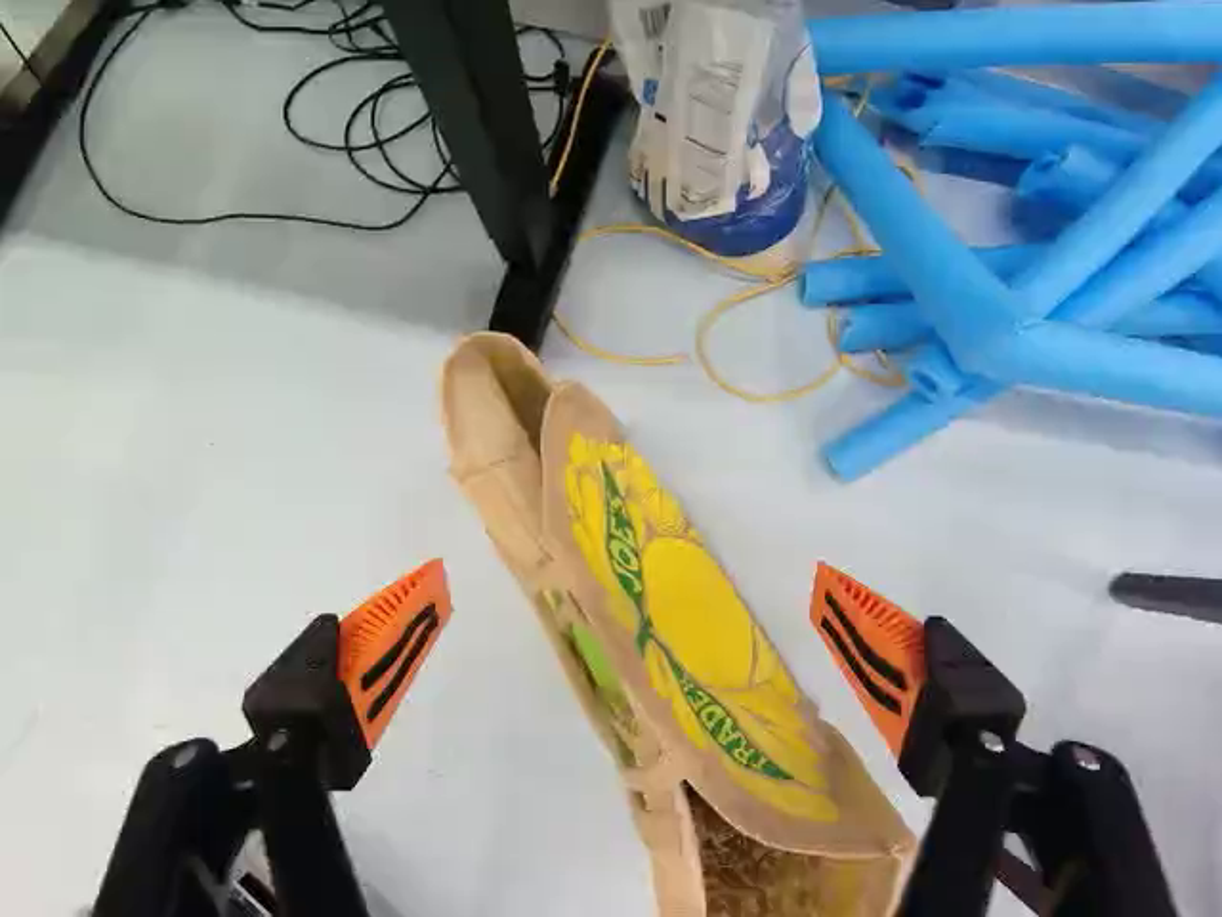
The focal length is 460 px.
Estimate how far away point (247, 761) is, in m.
0.10
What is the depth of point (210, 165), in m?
0.68
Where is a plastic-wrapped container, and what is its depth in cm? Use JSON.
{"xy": [728, 127], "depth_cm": 47.0}
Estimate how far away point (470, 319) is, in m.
0.65
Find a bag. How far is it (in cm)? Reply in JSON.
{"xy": [669, 575], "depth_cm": 45.8}
